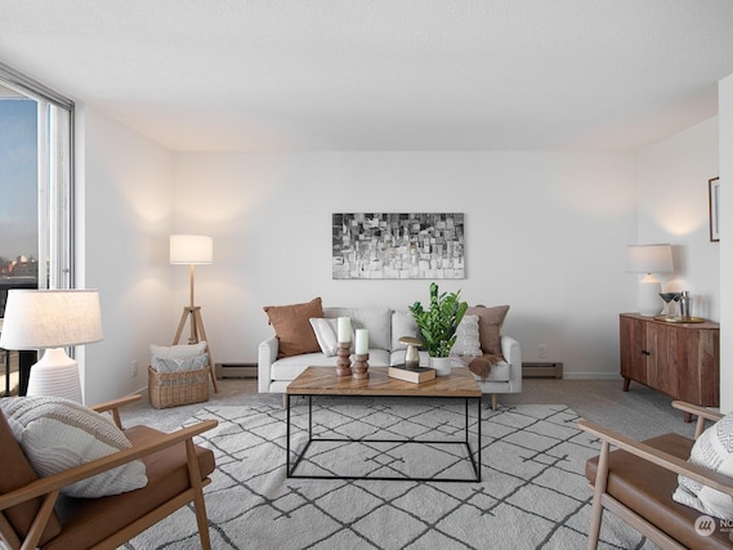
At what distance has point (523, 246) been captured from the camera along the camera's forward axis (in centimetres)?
444

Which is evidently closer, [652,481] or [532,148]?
[652,481]

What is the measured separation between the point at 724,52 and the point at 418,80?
6.08 ft

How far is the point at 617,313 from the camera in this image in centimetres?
438

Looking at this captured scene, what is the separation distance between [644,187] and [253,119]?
4.04 m

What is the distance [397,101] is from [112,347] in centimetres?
316

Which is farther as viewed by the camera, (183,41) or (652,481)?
(183,41)

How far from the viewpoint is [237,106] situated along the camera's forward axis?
3.33 m

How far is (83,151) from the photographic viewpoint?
3.32 metres

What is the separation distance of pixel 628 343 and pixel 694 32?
2.67 m

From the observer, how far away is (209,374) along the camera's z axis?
389cm

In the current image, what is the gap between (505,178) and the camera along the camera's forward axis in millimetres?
4448

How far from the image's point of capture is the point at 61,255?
128 inches

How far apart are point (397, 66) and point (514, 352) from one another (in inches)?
94.5

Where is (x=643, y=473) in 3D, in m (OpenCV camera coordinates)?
(1.06, 0.76, 1.52)

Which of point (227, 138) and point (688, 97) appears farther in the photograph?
point (227, 138)

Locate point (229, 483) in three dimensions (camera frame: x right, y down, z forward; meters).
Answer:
(-0.74, 1.14, 2.28)

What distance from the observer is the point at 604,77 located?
8.95 feet

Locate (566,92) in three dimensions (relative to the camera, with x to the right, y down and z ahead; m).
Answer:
(1.47, -1.35, 2.95)

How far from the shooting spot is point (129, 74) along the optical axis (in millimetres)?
2830

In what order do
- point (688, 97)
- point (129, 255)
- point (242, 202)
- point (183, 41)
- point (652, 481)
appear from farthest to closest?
1. point (242, 202)
2. point (129, 255)
3. point (688, 97)
4. point (183, 41)
5. point (652, 481)

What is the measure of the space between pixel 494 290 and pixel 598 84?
7.33 ft

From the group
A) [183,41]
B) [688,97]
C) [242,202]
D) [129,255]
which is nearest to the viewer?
[183,41]
